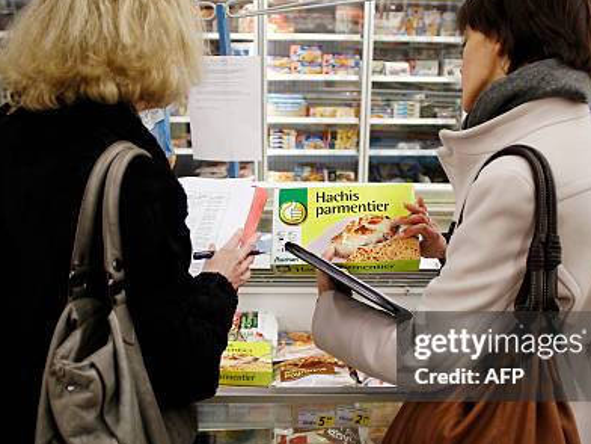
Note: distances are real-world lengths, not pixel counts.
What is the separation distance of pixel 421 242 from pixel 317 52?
153 inches

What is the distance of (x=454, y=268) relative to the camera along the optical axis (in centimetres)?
100

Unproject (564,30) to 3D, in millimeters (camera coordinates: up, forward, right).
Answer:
(305, 1068, 431)

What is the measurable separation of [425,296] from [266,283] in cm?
97

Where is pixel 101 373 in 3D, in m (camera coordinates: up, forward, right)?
(-0.22, 0.95, -0.28)

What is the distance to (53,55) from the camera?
102 cm

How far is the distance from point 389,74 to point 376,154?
2.03 feet

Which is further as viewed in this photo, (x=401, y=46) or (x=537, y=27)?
(x=401, y=46)

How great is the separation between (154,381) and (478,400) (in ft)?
1.71

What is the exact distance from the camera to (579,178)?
99cm

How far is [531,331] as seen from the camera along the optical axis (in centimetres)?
100

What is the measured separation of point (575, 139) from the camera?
102cm

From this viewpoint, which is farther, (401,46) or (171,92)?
(401,46)

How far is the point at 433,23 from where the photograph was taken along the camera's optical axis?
5.15 meters

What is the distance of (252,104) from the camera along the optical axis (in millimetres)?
2389

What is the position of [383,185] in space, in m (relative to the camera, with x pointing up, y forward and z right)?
(0.09, 1.72, 0.23)

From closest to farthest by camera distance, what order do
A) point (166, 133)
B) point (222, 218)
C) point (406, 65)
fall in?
point (222, 218), point (166, 133), point (406, 65)

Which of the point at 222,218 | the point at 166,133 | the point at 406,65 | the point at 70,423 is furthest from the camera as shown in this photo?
the point at 406,65

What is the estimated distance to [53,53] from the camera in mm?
1025

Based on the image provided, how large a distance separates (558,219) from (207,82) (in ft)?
5.47

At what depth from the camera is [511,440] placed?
102 cm

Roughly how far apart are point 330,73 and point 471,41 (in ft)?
13.2
